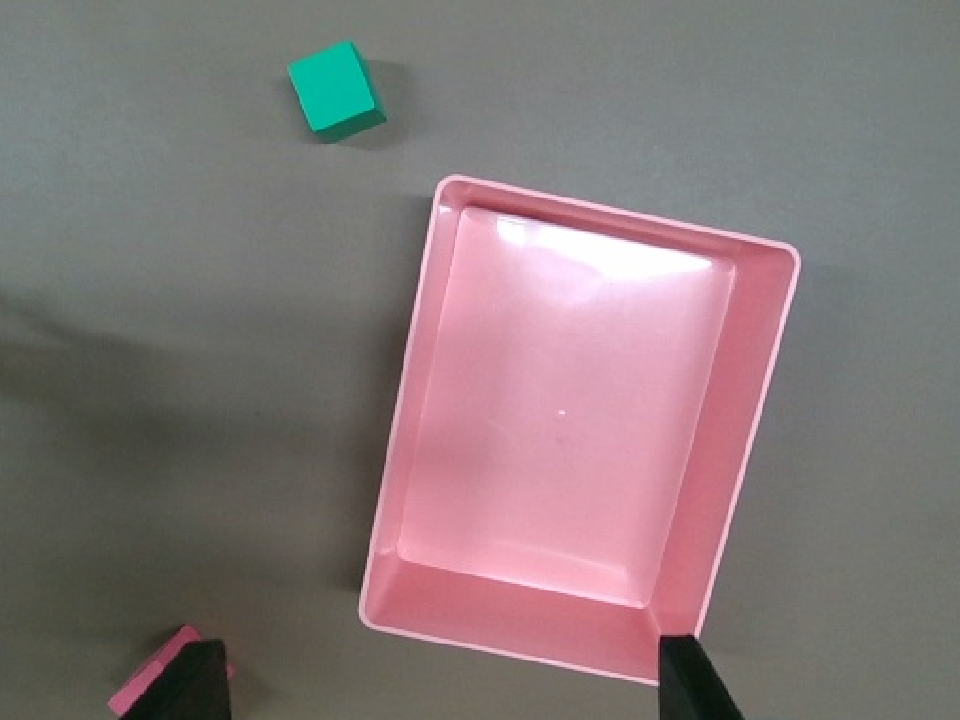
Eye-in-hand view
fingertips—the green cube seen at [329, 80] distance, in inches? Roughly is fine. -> 18in
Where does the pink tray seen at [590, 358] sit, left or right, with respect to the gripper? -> right
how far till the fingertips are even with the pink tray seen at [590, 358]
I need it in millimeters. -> 424mm
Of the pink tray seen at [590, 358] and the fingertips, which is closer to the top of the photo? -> the pink tray seen at [590, 358]
